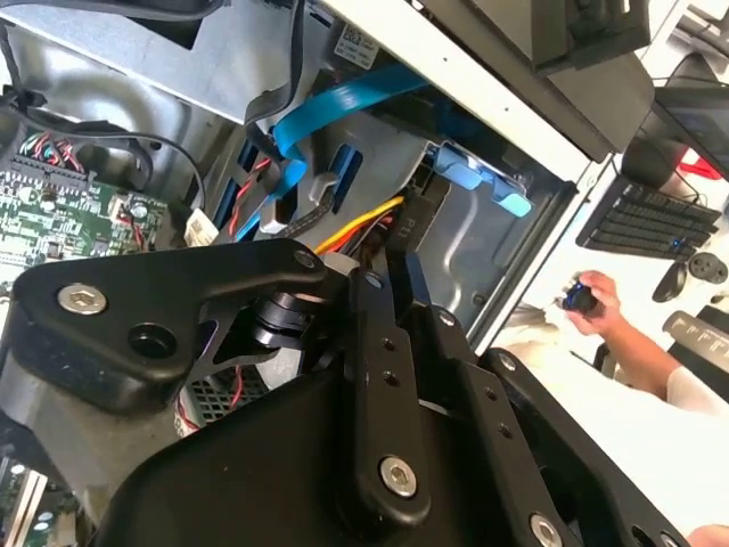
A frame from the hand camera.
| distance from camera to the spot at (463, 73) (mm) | 113 |
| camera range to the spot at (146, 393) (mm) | 64 |
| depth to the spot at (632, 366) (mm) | 795 |
